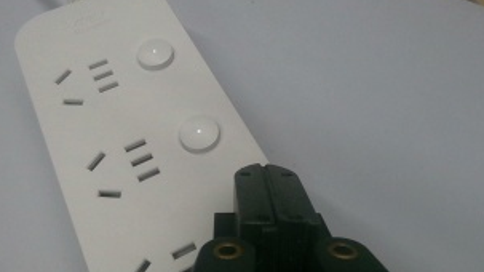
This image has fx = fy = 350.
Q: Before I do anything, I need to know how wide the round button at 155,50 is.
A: 14 millimeters
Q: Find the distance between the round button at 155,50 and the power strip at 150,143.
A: 41 millimeters
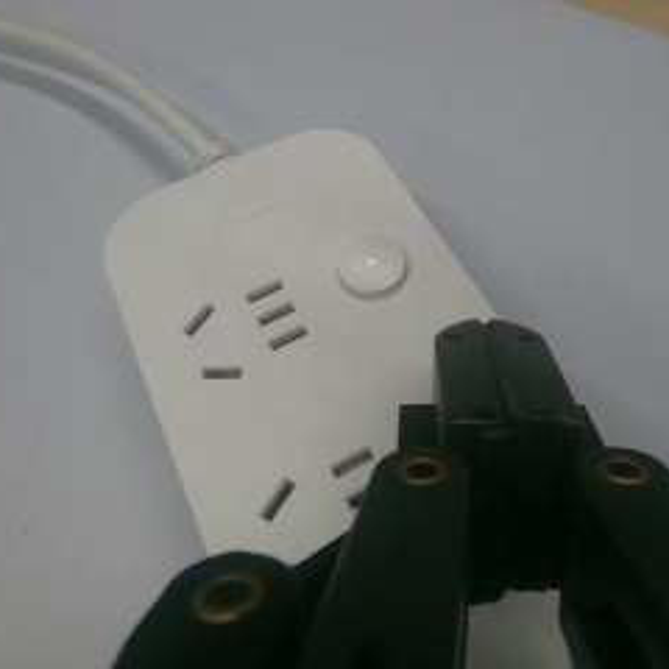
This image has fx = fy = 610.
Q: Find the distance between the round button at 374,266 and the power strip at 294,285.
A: 17 millimeters
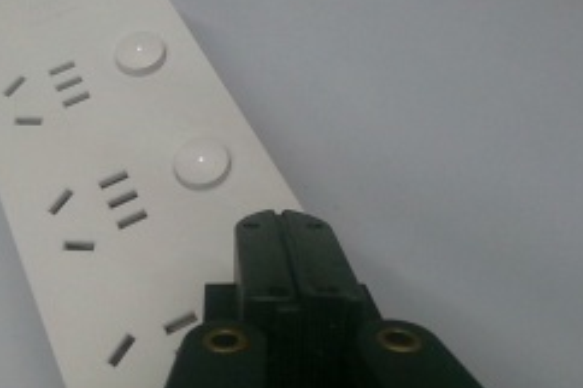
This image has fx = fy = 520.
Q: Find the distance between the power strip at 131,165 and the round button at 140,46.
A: 38 millimeters
